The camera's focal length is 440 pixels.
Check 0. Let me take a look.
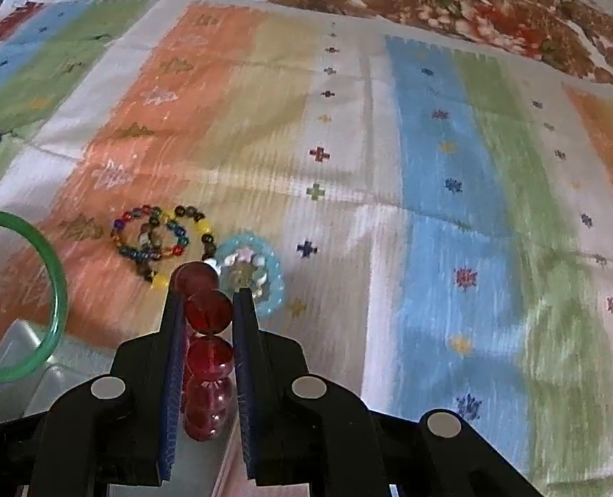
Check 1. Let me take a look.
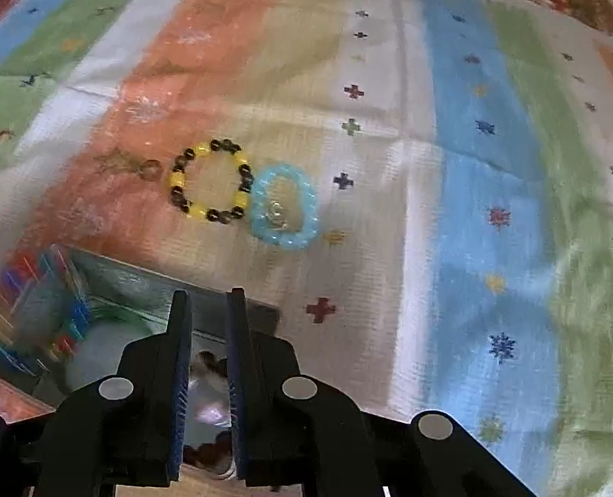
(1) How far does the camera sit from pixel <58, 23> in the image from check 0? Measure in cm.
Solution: About 54.7 cm.
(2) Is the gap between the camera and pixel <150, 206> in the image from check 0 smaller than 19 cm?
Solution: Nope
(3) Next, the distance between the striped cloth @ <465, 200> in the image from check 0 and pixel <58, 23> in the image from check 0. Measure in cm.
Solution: Roughly 64.7 cm in a straight line.
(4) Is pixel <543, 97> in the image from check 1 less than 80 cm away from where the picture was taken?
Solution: Yep
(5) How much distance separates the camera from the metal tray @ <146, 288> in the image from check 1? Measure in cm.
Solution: The metal tray @ <146, 288> in the image from check 1 sits about 23.2 cm away.
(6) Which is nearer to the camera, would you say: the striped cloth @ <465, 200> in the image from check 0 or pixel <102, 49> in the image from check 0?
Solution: The striped cloth @ <465, 200> in the image from check 0 sits closer.
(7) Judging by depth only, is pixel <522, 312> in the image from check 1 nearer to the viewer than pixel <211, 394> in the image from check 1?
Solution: Nope
